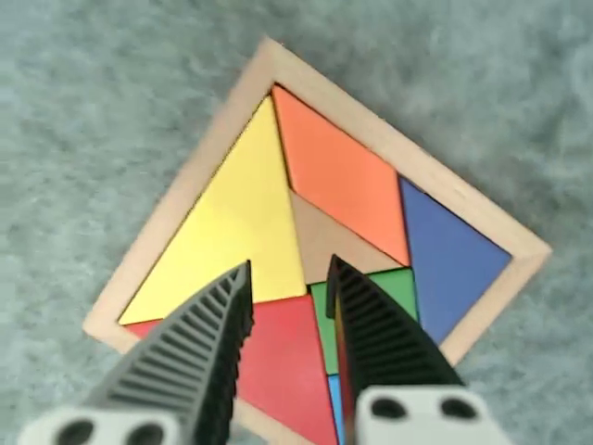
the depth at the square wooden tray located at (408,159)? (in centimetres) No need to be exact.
14 cm

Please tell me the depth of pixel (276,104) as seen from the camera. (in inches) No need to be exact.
5 in

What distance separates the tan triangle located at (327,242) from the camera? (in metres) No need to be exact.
0.14 m

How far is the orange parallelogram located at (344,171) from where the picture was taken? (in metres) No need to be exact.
0.14 m

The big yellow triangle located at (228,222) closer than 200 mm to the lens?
yes

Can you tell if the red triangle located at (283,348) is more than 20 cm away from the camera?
no

